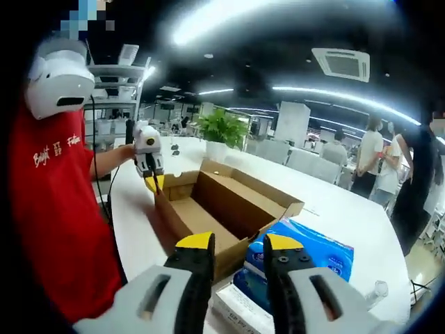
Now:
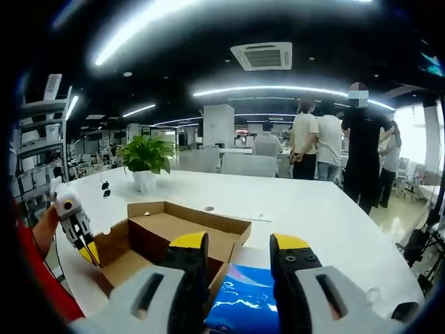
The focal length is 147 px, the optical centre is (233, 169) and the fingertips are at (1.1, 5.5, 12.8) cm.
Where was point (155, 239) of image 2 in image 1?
[223, 192]
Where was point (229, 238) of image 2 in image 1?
[282, 209]
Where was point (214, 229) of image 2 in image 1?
[271, 201]
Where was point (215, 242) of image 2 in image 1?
[271, 207]
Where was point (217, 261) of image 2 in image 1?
[271, 216]
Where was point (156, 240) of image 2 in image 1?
[222, 191]
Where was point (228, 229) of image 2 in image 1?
[282, 203]
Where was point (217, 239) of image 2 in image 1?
[273, 207]
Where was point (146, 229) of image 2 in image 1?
[216, 182]
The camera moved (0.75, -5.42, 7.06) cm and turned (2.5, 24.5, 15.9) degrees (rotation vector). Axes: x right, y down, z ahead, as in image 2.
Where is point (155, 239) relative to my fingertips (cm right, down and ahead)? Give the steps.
Same point in image 1: (223, 192)
Lens distortion: too large to triangulate
Depth by eye ~ 26.0 cm
Right of the camera ~ -17.1 cm
Down from the camera ~ 15.2 cm
From the fingertips = (right, down, depth) - fingertips = (-17.1, 15.2, 26.0) - (1.1, 5.5, 12.8) = (-18.2, 9.7, 13.2) cm
If I closed now, would that point be between the fingertips? no
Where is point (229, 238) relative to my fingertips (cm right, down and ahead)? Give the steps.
Same point in image 1: (282, 209)
Lens distortion: too large to triangulate
Depth by eye ~ 32.6 cm
Right of the camera ~ -1.0 cm
Down from the camera ~ 16.6 cm
From the fingertips = (right, down, depth) - fingertips = (-1.0, 16.6, 32.6) - (1.1, 5.5, 12.8) = (-2.1, 11.1, 19.8) cm
If I closed now, would that point be between the fingertips? no
